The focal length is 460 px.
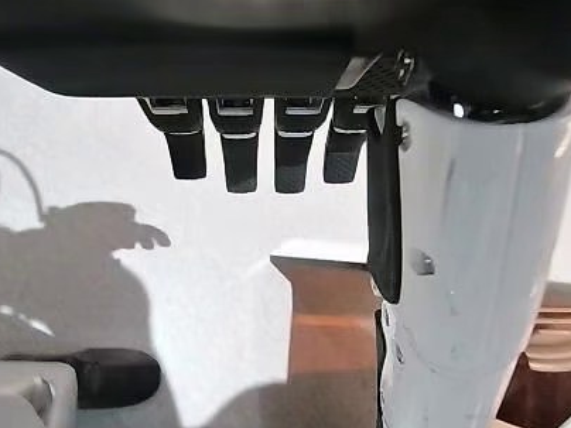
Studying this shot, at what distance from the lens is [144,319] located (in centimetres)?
55.8

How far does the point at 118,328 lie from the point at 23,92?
302mm

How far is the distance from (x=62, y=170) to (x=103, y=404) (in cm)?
27.8

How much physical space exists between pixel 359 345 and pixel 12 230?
0.505 m

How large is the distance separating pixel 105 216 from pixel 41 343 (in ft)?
0.525

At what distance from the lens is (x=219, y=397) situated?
1.935ft

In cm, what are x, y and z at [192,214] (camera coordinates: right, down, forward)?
(-12.6, 0.1, 61.2)

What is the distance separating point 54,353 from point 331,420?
392mm

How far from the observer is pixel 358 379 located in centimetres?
70.0

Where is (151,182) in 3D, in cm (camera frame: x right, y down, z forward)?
(-17.5, -4.0, 59.1)

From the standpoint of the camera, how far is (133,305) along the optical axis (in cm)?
55.4

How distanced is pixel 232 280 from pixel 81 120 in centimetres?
28.2

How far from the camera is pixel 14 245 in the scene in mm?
502

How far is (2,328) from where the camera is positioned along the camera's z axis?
0.484 metres

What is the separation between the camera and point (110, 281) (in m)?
0.546

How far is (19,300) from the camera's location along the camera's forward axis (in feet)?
1.629

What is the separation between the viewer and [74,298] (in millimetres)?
524

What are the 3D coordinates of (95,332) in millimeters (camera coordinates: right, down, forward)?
(-224, 140, 528)
